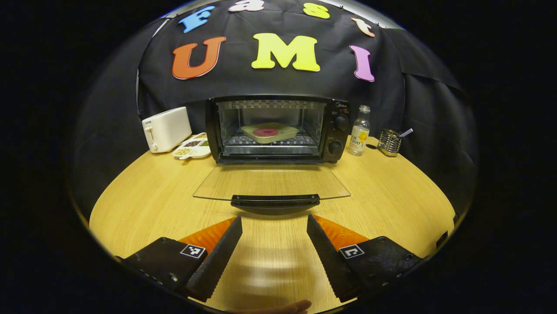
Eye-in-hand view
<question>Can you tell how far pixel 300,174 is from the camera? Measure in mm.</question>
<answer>324mm.</answer>
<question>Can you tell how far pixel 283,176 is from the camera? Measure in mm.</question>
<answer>315mm.</answer>
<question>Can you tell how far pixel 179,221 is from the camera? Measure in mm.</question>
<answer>177mm.</answer>
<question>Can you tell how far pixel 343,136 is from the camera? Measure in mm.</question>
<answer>305mm.</answer>
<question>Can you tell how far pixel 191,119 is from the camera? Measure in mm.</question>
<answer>577mm.</answer>
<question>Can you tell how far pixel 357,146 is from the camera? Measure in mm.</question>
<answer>394mm.</answer>
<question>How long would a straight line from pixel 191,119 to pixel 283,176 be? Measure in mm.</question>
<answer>580mm.</answer>
